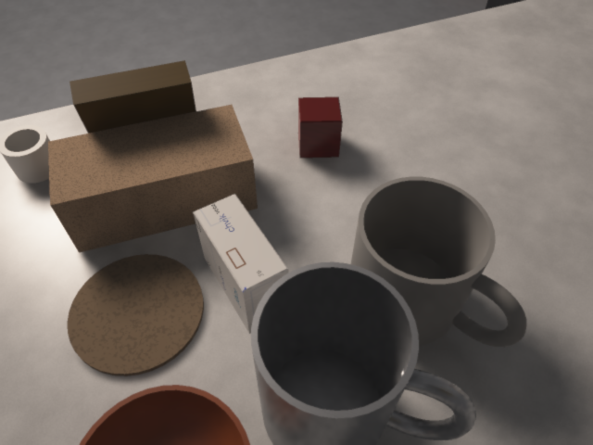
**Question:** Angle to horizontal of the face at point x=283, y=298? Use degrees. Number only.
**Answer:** 90

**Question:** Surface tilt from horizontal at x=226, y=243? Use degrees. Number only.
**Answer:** 0

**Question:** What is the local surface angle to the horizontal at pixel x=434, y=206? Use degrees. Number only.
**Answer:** 90

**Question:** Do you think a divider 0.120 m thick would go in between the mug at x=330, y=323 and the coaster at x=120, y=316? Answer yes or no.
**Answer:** no

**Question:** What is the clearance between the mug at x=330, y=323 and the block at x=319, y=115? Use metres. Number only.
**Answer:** 0.175

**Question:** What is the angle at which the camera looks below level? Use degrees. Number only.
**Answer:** 52

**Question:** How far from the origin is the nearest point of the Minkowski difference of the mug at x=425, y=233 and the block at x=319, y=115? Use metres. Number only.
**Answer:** 0.102

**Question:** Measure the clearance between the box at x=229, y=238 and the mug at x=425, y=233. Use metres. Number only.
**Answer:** 0.042

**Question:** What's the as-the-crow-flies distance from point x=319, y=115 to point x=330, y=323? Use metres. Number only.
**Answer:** 0.186

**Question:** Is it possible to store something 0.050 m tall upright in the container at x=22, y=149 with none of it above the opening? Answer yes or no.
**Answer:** no

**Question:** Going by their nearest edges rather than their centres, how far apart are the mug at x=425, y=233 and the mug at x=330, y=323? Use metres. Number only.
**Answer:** 0.021

